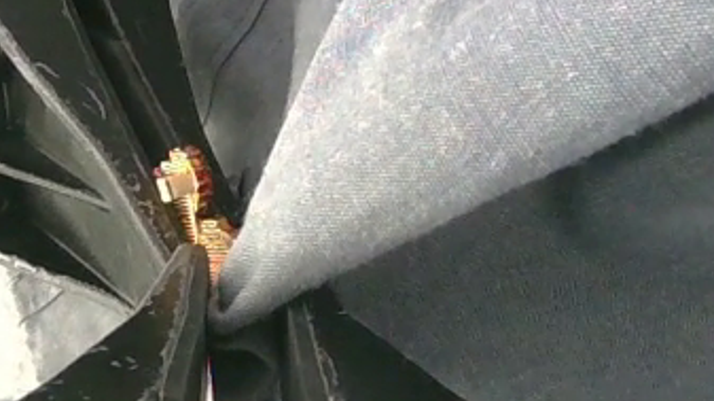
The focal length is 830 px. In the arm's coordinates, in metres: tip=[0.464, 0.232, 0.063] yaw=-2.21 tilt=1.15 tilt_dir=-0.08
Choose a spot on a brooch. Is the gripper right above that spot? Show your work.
Brooch: pixel (193, 208)
Where the gripper would land: (381, 247)
Gap right in the image ≈ -0.010 m
Gap up in the image ≈ 0.009 m
Image right, in the arm's axes = (cos(yaw), sin(yaw)) = (cos(-2.21), sin(-2.21)) = (-0.597, -0.803)
Image up, in the arm's axes = (-sin(yaw), cos(yaw)) = (0.803, -0.597)
Move = gap right · image right + gap up · image up = -0.010 · (-0.597, -0.803) + 0.009 · (0.803, -0.597) = (0.013, 0.003) m
Goal = tip + move = (0.464, 0.232) + (0.013, 0.003) = (0.477, 0.235) m
Length of the move = √(0.013² + 0.003²) = 0.013 m
Lined up (within 0.02 m)? 0.013 < 0.02, so yes
